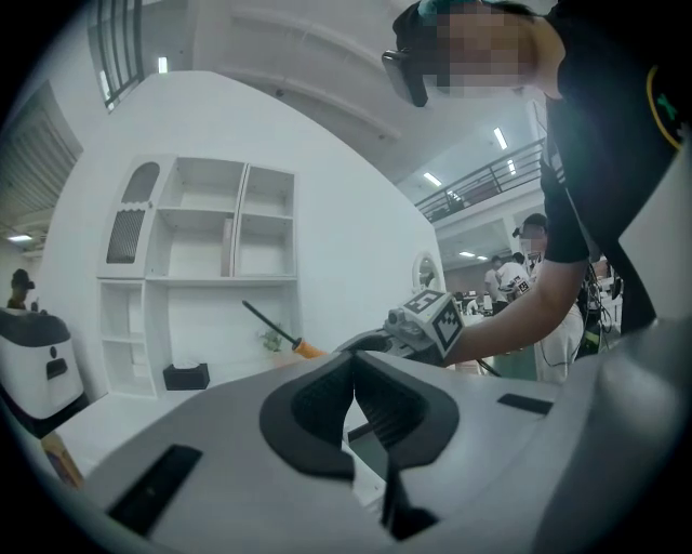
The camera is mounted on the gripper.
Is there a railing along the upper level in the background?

Yes, a railing runs along the upper level.

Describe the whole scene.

A gripper with dark jaws is in the foreground of a large indoor workspace with white walls and furniture. A person in a dark short-sleeved top leans in from the right, with a device covered in black-and-white markers at their hand. Other people and equipment can be seen in the background.

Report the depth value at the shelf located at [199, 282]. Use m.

0.55 m

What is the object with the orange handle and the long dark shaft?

It looks like a screwdriver.

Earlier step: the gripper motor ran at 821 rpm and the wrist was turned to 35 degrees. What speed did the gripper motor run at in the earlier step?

821 rpm

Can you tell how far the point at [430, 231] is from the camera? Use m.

2.50 m

